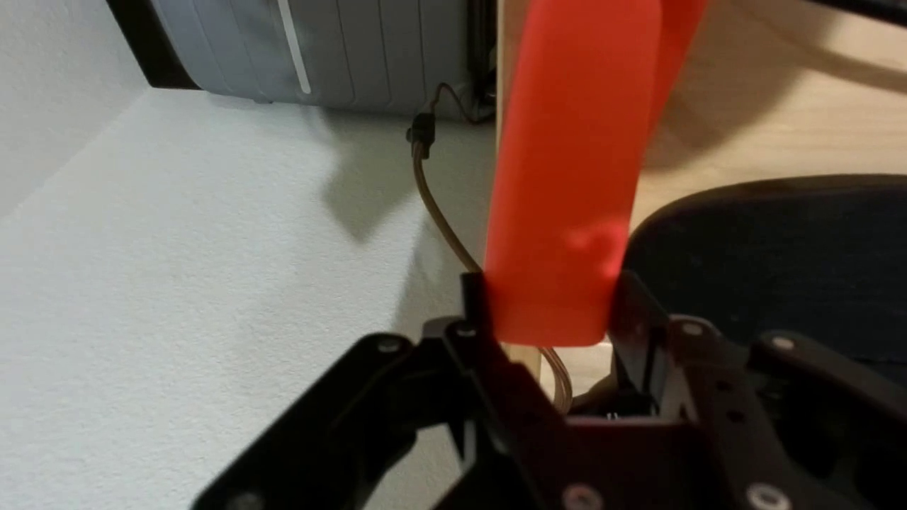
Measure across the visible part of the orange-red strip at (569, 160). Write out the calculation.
Actual size: about 4.0 cm
Edges: (500, 139), (637, 181)
Size in the image = sqrt((637 - 500)^2 + (181 - 139)^2) = 143 px
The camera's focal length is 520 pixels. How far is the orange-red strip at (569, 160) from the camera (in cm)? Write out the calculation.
Distance from the camera = focal length * actual size / size in the image = 520 * 4.0 / 143 = 14.5 cm
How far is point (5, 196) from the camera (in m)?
0.766
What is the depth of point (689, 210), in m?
0.211
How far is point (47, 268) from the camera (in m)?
0.693
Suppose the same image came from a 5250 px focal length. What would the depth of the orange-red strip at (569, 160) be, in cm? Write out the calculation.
Distance from the camera = focal length * actual size / size in the image = 5250 * 4.0 / 143 = 146.9 cm
